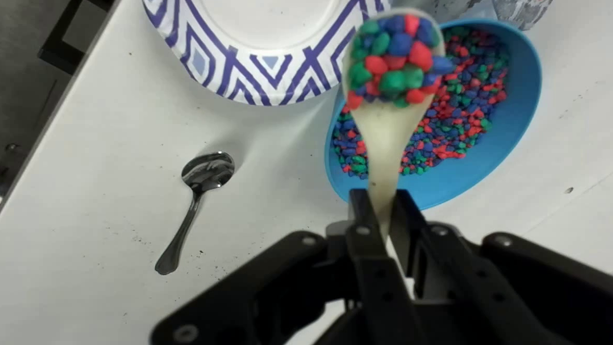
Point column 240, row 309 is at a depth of 0.090 m.
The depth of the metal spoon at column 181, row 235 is 0.381 m.
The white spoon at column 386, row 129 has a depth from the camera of 0.149 m.
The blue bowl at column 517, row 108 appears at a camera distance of 0.312 m.
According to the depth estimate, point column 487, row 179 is 0.457 m from the camera.
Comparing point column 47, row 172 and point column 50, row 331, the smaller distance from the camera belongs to point column 47, row 172.
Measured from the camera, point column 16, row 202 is 0.313 m away.
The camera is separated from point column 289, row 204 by 0.399 m.
